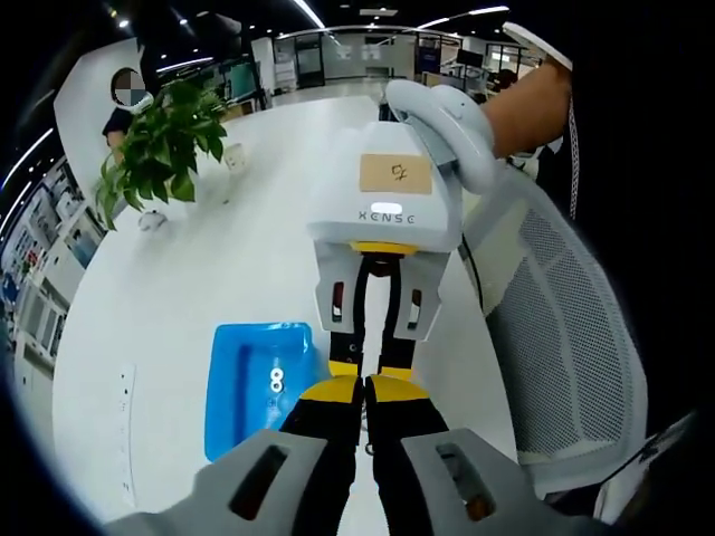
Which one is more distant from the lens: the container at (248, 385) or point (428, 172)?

The container at (248, 385)

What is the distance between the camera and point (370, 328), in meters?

0.295 m

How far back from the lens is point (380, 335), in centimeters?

28.8 cm

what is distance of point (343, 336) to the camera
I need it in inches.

6.1 in

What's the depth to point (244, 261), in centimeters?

37.3 cm

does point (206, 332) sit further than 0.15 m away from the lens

Yes

